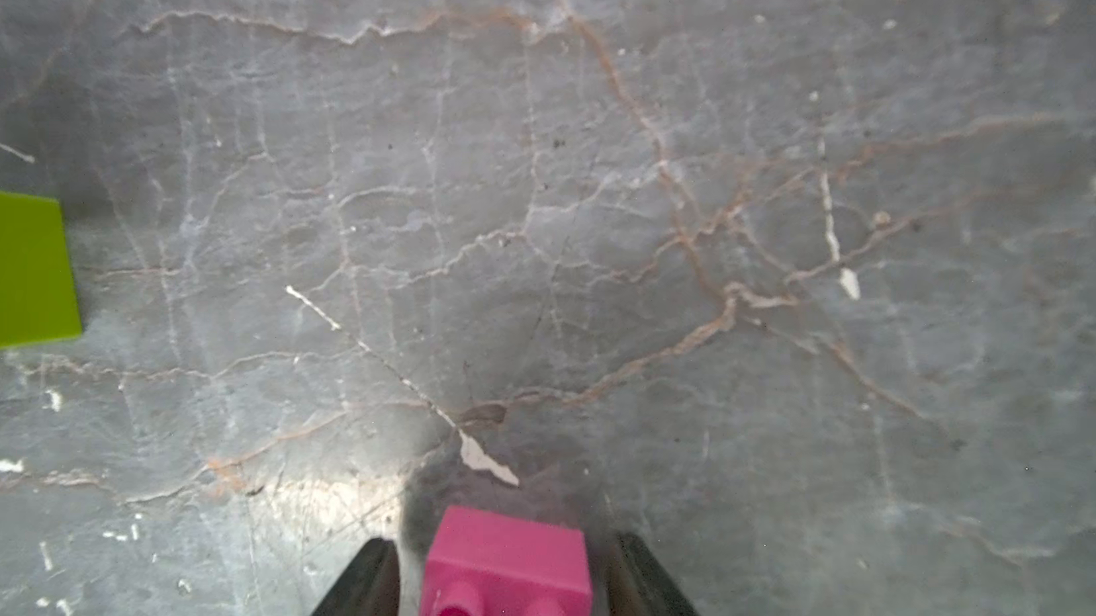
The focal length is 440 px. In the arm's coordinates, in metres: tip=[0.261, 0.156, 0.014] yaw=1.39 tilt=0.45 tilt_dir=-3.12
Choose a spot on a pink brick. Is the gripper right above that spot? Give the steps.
Pink brick: at (505, 596)
Spot straight below the gripper: (504, 558)
Error right in the picture ≈ 0.001 m
Error up in the picture ≈ 0.000 m
Picture right, in the arm's axes = (cos(yaw), sin(yaw)) = (cos(1.39), sin(1.39)) = (0.180, 0.984)
Picture up, in the arm's axes = (-sin(yaw), cos(yaw)) = (-0.984, 0.180)
Move = error right × picture right + error up × picture up = 0.001 × (0.180, 0.984) + 0.000 × (-0.984, 0.180) = (0.000, 0.001) m
New position = tip + move = (0.261, 0.156) + (0.000, 0.001) = (0.261, 0.157) m
Length of the move = √(0.000² + 0.001²) = 0.001 m
Lined up (within 0.02 m)? 0.001 < 0.02, so yes
